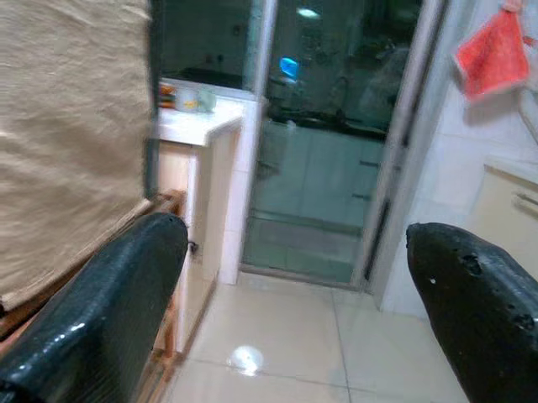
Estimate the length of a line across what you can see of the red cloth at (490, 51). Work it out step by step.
Physical size ≈ 20.8 cm
Edge pixels: (484, 27), (501, 91)
Size in pixels = √((501 − 484)² + (91 − 27)²) = 66 px
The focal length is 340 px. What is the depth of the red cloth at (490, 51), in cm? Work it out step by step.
Distance from the camera = focal length × physical size / size in pixels = 340 × 20.8 / 66 = 107.2 cm
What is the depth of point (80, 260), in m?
0.47
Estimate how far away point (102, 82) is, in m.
0.46
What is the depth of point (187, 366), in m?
1.02
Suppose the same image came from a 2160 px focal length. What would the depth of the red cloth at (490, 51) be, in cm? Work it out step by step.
Distance from the camera = focal length × physical size / size in pixels = 2160 × 20.8 / 66 = 680.7 cm
